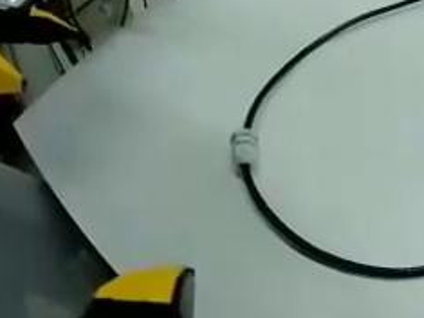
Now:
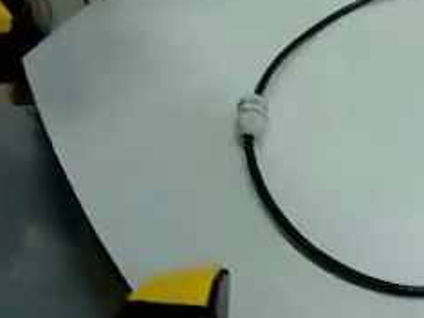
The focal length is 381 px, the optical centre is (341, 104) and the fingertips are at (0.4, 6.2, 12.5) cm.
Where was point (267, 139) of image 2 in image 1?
[262, 166]
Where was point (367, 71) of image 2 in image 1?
[341, 95]
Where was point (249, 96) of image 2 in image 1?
[240, 130]
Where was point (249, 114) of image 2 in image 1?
[242, 146]
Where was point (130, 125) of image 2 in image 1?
[133, 173]
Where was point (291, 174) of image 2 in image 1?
[290, 192]
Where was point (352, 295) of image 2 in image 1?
[359, 285]
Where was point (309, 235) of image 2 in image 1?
[314, 242]
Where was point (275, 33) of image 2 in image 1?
[253, 73]
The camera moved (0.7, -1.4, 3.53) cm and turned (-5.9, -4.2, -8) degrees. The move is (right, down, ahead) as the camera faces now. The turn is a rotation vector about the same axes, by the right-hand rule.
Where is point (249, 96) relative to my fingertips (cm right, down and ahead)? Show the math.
Match in image 1: (240, 130)
Lens distortion: small
Without the rotation = (240, 130) rotated by (5.9, 4.2, 8) degrees = (269, 79)
Parallax in x = 269 - 249 = 20 px
Pixels from centre = 269 - 341 = -72 px
Depth = (focal length × move right - pixels from centre × move ahead) / parallax = (381 × 0.7 - (-72) × 3.53) / 20 = (266.7 - (-254.16)) / 20 = 520.86 / 20 = 26.0 cm
Right of the camera = (x - centre x) × depth / focal length = (249 - 341) × 26.0 / 381 = -6.3 cm
Down from the camera = (y - centre y) × depth / focal length = (96 - 104) × 26.0 / 381 = -0.5 cm
From the fingertips = (right, down, depth) - fingertips = (-6.3, -0.5, 26.0) - (0.4, 6.2, 12.5) = (-6.7, -6.7, 13.5) cm
Between the fingers? no
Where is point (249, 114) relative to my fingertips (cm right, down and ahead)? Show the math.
Match in image 1: (242, 146)
Lens distortion: too large to triangulate
Estimated depth ≈ 26.1 cm
Right of the camera = (x - centre x) × depth / focal length = (249 - 341) × 26.1 / 381 = -6.3 cm
Down from the camera = (y - centre y) × depth / focal length = (114 - 104) × 26.1 / 381 = 0.7 cm
From the fingertips = (right, down, depth) - fingertips = (-6.3, 0.7, 26.1) - (0.4, 6.2, 12.5) = (-6.7, -5.5, 13.6) cm
Between the fingers? no
